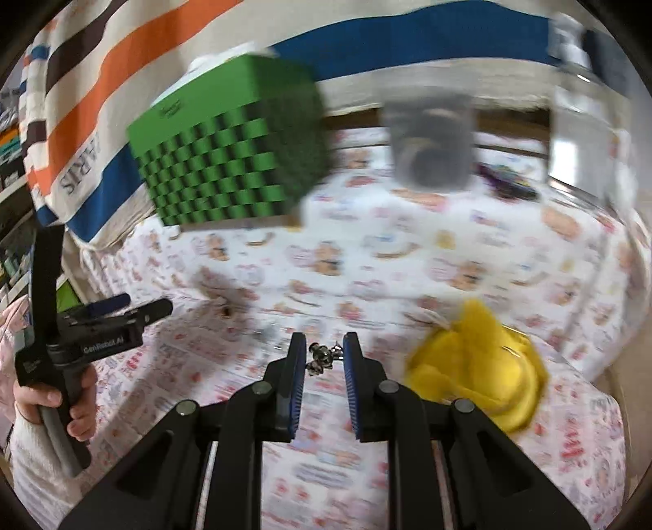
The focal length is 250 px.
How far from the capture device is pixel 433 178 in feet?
0.586

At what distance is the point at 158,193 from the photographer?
0.707ft

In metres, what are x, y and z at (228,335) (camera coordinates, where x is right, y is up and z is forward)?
(-0.118, -0.074, 0.285)

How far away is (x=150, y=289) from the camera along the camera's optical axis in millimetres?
395

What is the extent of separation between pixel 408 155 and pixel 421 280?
0.112 m

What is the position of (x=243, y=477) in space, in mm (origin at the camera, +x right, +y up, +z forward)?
(-18, -45, 40)

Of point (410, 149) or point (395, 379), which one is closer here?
point (410, 149)

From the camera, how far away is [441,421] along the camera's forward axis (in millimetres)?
63

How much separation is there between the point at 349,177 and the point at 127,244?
0.388 metres

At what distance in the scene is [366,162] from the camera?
0.267 metres

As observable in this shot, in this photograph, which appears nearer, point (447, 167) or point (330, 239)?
point (447, 167)

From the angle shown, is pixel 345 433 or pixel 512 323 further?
pixel 512 323

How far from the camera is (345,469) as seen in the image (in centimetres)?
14.8

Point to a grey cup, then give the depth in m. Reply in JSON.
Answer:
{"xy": [430, 143], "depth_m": 0.162}

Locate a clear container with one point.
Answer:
(587,122)

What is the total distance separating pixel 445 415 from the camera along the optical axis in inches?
2.54

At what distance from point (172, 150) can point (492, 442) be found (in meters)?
0.275

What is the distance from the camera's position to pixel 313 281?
25.3 cm

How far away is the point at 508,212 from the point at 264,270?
0.242 meters
